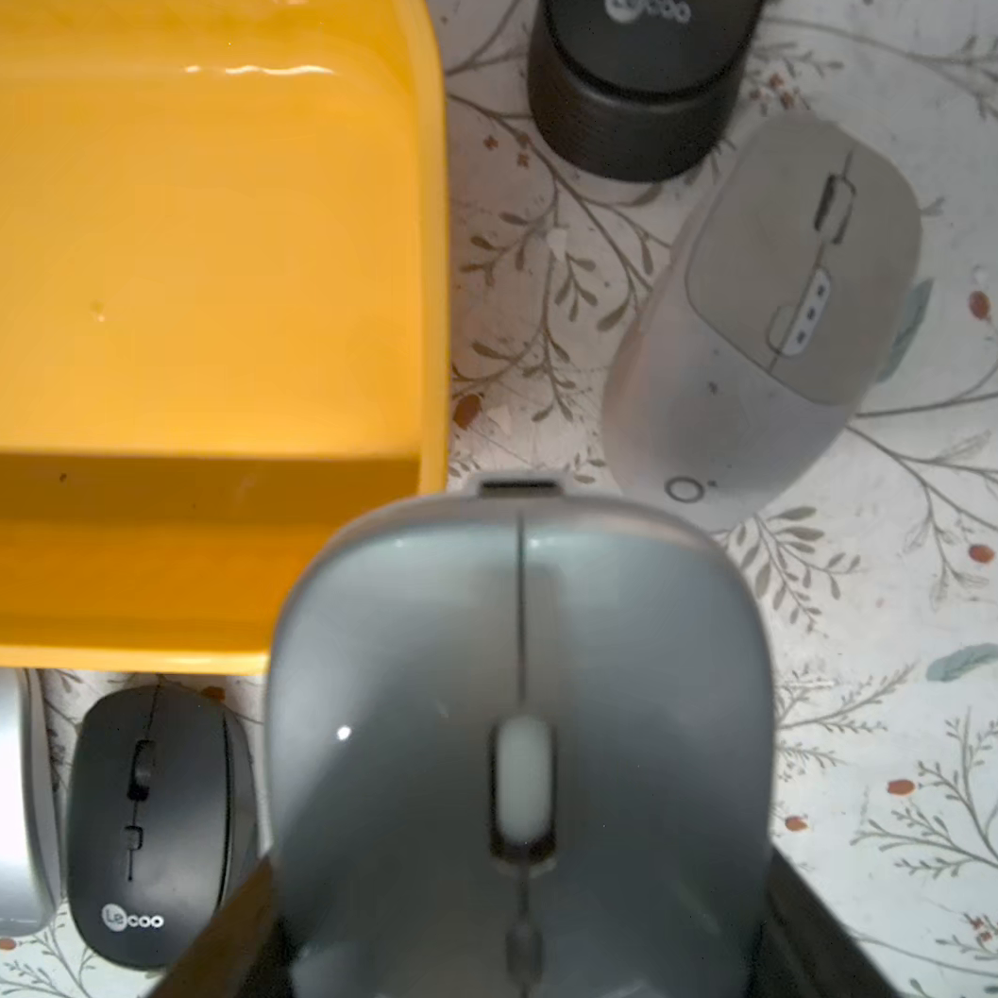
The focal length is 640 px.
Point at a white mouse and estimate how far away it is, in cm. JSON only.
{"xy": [756, 346], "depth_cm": 16.1}
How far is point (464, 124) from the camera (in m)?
0.193
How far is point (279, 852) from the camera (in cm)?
6.9
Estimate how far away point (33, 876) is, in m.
0.226
